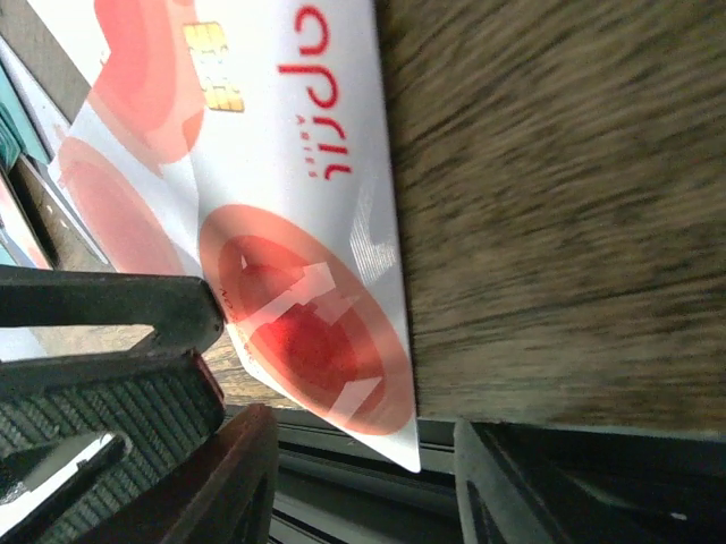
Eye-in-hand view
[request] So how far is the spot at pixel column 621, row 450 from the spot at pixel column 152, row 138 (inches)?
[reply] 4.0 in
[request] how far away is the spot at pixel column 379, row 177 from the spot at pixel column 469, row 221
Use inches.
[reply] 0.5 in
[request] What's the difference between how far the spot at pixel column 42, row 154 is and how far the spot at pixel column 469, row 221 is from the camera (inches)?
[reply] 3.1 in
[request] What's the depth of the spot at pixel column 509, row 525 in this frame (inches)?
[reply] 2.6 in
